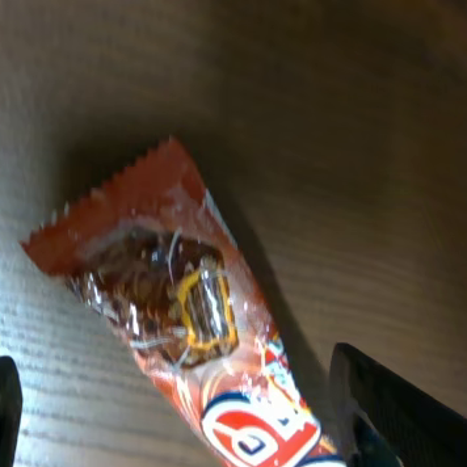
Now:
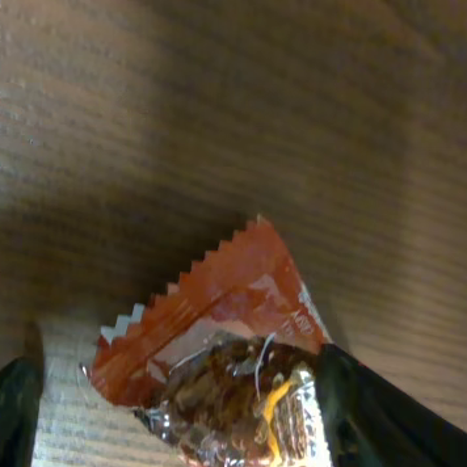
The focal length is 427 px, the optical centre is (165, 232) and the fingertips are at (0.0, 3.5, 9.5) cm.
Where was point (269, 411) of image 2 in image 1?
[182, 294]
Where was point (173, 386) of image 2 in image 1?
[95, 263]
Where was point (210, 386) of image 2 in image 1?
[126, 266]
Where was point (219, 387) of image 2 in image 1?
[134, 268]
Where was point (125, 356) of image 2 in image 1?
[55, 239]
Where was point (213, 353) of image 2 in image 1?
[128, 241]
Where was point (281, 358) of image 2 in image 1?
[189, 250]
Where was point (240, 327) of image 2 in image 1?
[152, 222]
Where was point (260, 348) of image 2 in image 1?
[169, 240]
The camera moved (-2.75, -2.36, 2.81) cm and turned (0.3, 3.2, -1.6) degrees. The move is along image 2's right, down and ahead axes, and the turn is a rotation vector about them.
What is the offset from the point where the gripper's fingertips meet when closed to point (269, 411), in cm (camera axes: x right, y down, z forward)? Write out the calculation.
In image 1: (182, 294)
Lens distortion: small
With the camera's turn undone = (182, 294) rotated by (-0.3, -3.2, 1.6) degrees = (156, 296)
Shift in y = 296 - 411 = -115 px
Pixels from centre = 296 - 232 = 64 px
Depth = (focal length × move down - pixels from centre × move ahead) / shift = (427 × (-2.36) - 64 × 2.81) / (-115) = (-1007.72 - 179.84) / (-115) = -1187.56 / (-115) = 10.3 cm
Right of the camera = (x - centre x) × depth / focal length = (269 - 165) × 10.3 / 427 = 2.5 cm
Down from the camera = (y - centre y) × depth / focal length = (411 - 232) × 10.3 / 427 = 4.3 cm
From the fingertips = (right, down, depth) - fingertips = (2.5, 4.3, 10.3) - (0.0, 3.5, 9.5) = (2.5, 0.8, 0.8) cm
Between the fingers? maybe
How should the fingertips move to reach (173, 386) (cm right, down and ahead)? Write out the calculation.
In image 1: (95, 263)
Lens distortion: small
With the camera's turn undone = (95, 263) rotated by (-0.3, -3.2, 1.6) degrees = (69, 263)
Shift in y = 263 - 386 = -123 px
Pixels from centre = 263 - 232 = 31 px
Depth = (focal length × move down - pixels from centre × move ahead) / shift = (427 × (-2.36) - 31 × 2.81) / (-123) = (-1007.72 - 87.11) / (-123) = -1094.83 / (-123) = 8.9 cm
Right of the camera = (x - centre x) × depth / focal length = (173 - 165) × 8.9 / 427 = 0.2 cm
Down from the camera = (y - centre y) × depth / focal length = (386 - 232) × 8.9 / 427 = 3.2 cm
From the fingertips = (right, down, depth) - fingertips = (0.2, 3.2, 8.9) - (0.0, 3.5, 9.5) = (0.2, -0.3, -0.6) cm
Between the fingers? yes
